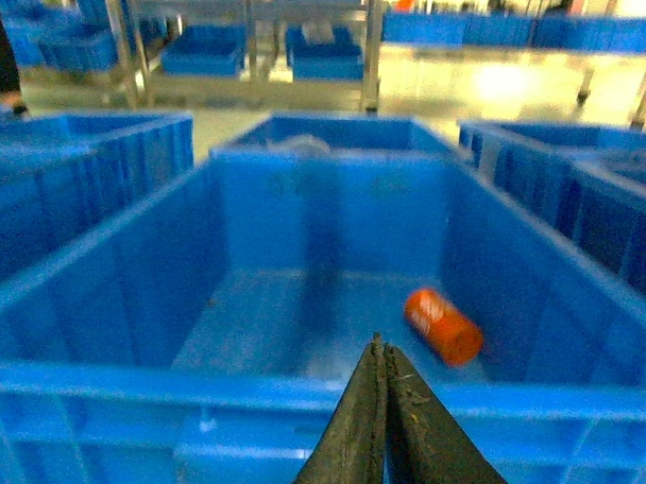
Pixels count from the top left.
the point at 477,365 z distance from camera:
0.407 m
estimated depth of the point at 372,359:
0.090 m
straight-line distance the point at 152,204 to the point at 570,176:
0.507 m
